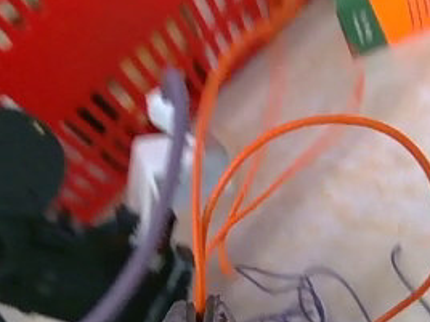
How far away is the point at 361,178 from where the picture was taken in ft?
1.516

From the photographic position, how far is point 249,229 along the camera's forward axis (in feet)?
1.573

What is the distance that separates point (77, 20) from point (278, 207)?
0.643 ft

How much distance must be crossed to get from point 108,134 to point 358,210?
0.200 meters

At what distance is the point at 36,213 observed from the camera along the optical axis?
27.0cm

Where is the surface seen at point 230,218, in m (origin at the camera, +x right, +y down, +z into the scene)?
(0.012, 0.046, 0.487)

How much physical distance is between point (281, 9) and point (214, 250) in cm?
21.9

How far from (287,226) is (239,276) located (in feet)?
0.169

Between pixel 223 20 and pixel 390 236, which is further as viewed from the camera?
pixel 223 20

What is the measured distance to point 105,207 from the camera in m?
0.543

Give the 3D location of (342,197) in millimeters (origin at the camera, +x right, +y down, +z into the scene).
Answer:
(93, 28, 460)

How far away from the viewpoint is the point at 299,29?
0.567 metres

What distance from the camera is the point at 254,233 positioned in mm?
476

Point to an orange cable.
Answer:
(419,156)

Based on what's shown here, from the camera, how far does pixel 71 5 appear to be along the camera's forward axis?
16.19 inches

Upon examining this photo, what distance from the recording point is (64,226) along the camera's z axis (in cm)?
33.7

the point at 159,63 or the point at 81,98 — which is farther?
the point at 159,63

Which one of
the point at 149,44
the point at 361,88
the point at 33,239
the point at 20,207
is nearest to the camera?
the point at 20,207
